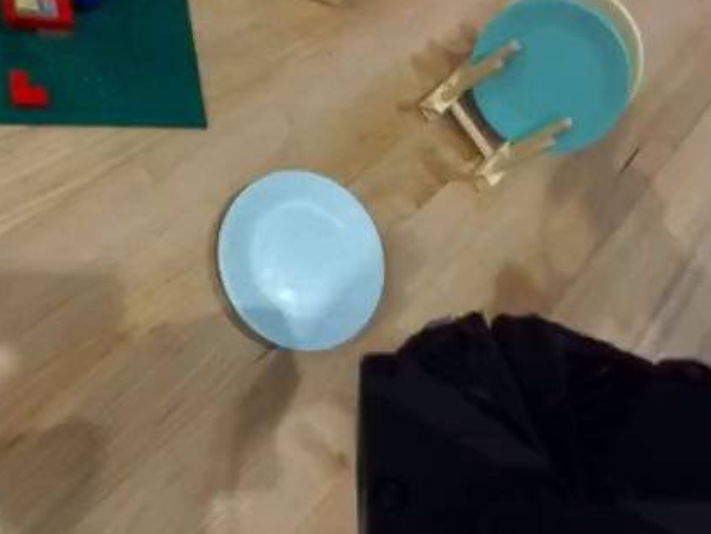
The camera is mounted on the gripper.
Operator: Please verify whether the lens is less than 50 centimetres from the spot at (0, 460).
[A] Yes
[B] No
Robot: [A] Yes
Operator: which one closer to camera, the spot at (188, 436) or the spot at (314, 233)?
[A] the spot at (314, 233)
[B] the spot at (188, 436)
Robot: [B] the spot at (188, 436)
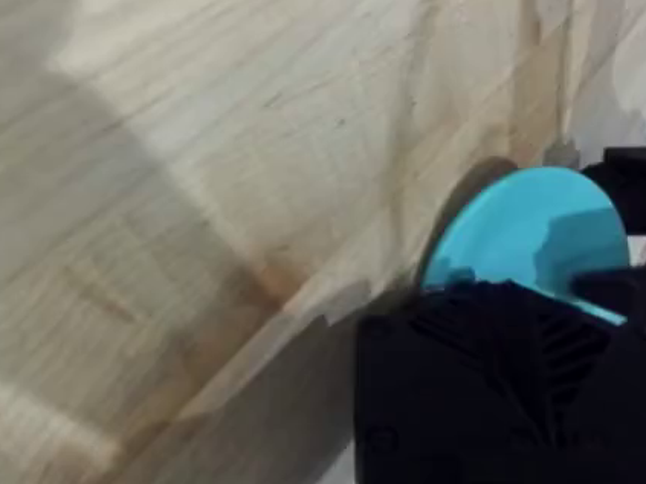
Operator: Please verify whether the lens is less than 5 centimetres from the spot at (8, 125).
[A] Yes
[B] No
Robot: [B] No
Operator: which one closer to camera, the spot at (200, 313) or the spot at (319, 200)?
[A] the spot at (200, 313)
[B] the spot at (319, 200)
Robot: [A] the spot at (200, 313)
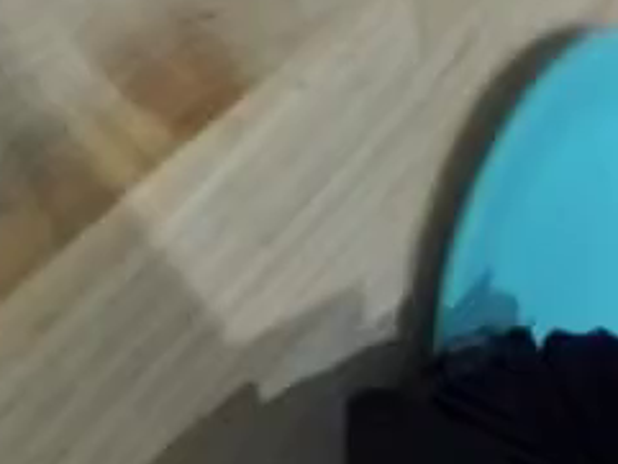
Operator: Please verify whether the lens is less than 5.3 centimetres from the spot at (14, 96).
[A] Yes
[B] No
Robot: [B] No
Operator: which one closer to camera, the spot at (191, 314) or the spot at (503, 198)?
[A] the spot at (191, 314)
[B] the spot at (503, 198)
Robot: [A] the spot at (191, 314)
